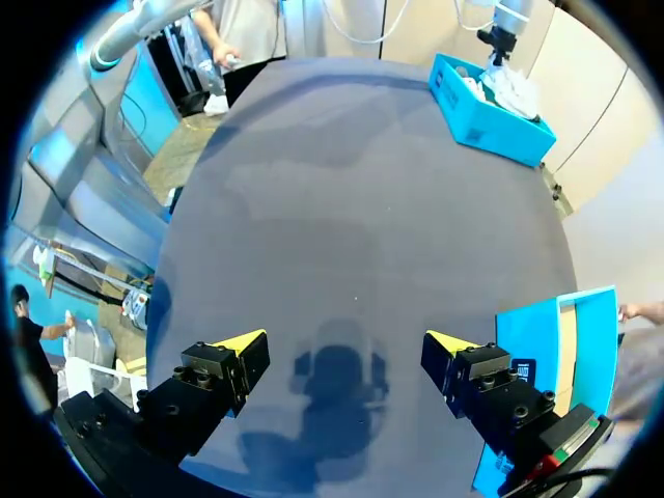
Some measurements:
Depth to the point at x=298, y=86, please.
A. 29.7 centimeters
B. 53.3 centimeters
B.

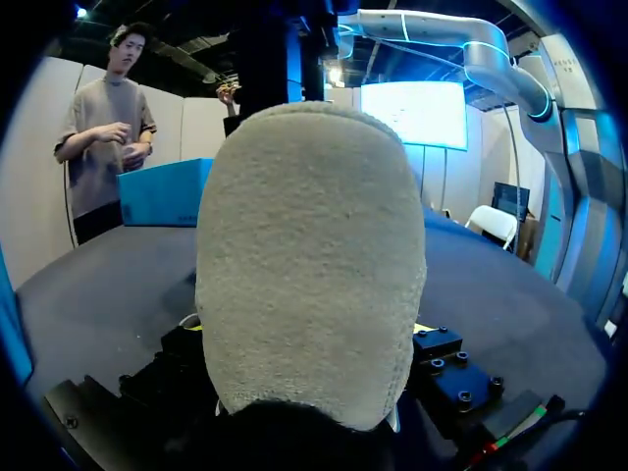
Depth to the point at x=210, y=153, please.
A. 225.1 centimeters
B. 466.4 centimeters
A.

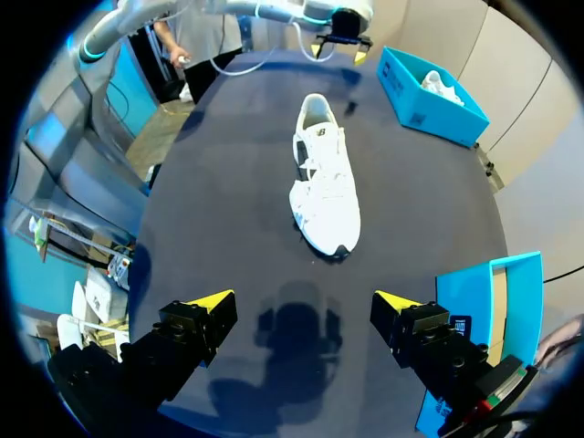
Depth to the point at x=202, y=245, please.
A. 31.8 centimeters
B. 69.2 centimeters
A.

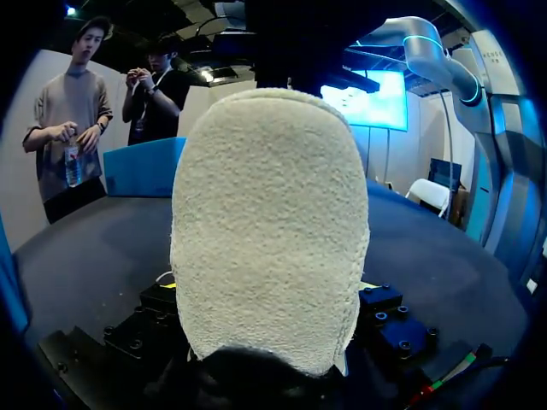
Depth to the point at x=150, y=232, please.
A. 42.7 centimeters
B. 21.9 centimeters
B.

